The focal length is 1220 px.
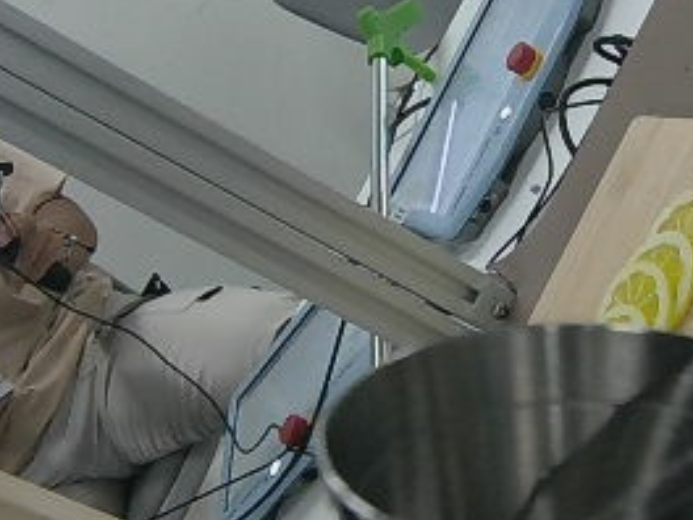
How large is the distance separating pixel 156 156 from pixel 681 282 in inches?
11.06

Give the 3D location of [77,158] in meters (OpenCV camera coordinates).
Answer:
(-0.137, -0.053, 0.644)

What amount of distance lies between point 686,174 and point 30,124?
332mm

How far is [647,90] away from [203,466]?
107.0cm

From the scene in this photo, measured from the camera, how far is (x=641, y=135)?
65.4cm

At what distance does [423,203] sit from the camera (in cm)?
115.2

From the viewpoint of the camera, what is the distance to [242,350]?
148.1 centimetres

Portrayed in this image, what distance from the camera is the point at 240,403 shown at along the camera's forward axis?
53.12 inches

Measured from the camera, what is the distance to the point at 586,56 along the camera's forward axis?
1.05m

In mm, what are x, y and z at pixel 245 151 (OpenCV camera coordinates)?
(-54, -59, 664)

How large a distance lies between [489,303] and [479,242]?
362 millimetres

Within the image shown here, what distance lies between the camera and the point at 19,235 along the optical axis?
4.654 feet

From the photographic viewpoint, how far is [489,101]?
1129 millimetres

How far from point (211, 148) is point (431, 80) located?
2.412 ft

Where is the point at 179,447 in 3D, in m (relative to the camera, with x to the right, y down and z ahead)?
(-0.218, 0.247, 1.672)

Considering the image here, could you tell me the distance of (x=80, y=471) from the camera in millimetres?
1718

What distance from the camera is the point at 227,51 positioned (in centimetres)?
262.1
